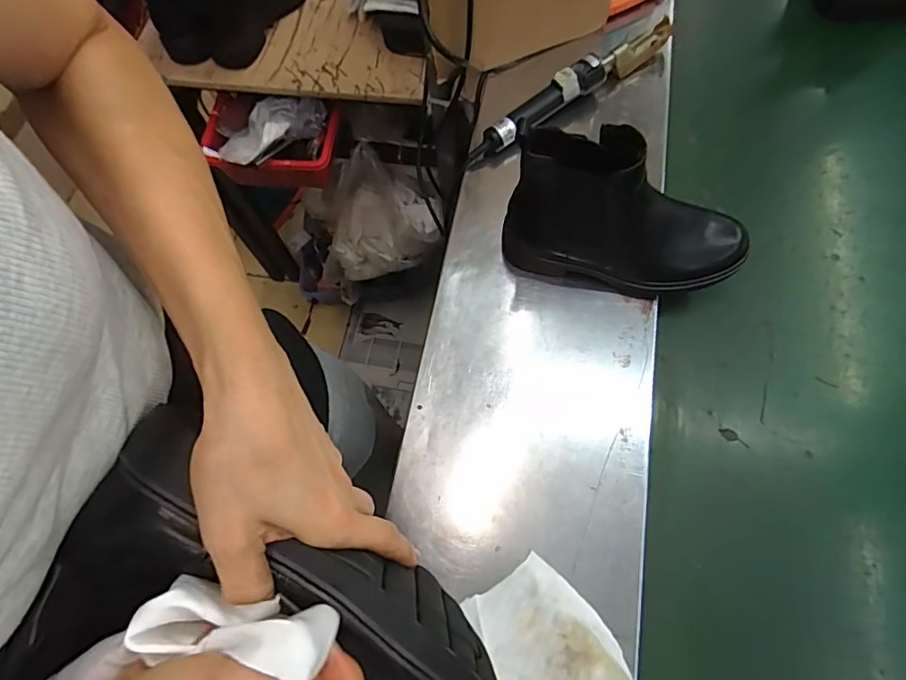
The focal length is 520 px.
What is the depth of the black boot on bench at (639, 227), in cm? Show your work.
Edges: (502, 231), (747, 231)
True span: about 23.6 cm
Span in pixels = 747 - 502 = 245 px
Depth = focal length * true span / span in pixels = 520 * 23.6 / 245 = 50.1 cm
